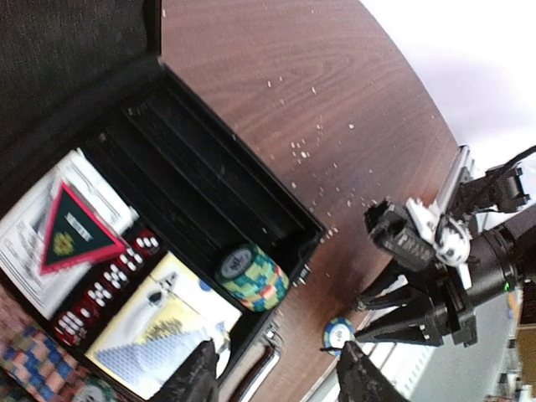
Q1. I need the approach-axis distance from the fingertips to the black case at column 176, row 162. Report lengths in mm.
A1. Around 146 millimetres forward.

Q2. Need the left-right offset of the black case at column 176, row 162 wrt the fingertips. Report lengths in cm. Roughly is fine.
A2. It comes to 8 centimetres left.

